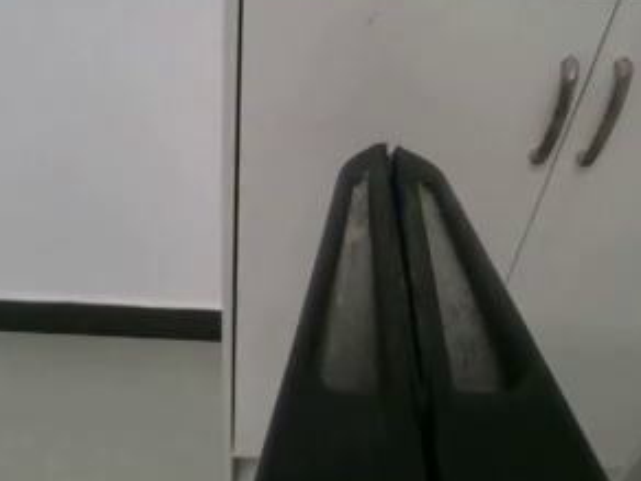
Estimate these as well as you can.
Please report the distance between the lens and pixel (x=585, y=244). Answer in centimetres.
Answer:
69.0 centimetres
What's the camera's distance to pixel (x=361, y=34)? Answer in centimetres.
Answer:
50.8 centimetres
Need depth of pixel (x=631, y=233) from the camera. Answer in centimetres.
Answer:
68.2 centimetres
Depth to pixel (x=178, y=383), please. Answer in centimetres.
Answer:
119.8 centimetres
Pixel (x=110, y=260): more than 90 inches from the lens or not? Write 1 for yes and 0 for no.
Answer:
0
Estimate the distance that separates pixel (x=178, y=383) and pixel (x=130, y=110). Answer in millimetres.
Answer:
489 millimetres
